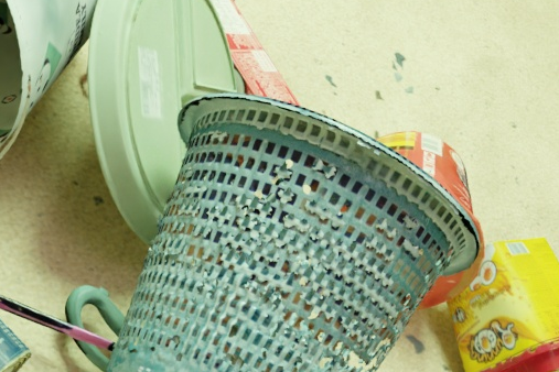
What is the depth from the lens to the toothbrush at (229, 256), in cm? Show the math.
Edge pixels: (226, 168), (225, 331)
Physical size across the line of sight ≈ 13.6 cm
Size in the image = √((226 − 225)² + (331 − 168)²) = 163 px
Focal length ≈ 1010 px
Depth = focal length × physical size / size in the image = 1010 × 13.6 / 163 = 84.3 cm
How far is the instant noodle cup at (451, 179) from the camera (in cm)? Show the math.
Edge pixels: (408, 130), (450, 297)
Physical size across the line of sight ≈ 15.2 cm
Size in the image = √((450 − 408)² + (297 − 130)²) = 172 px
Depth = focal length × physical size / size in the image = 1010 × 15.2 / 172 = 89.3 cm
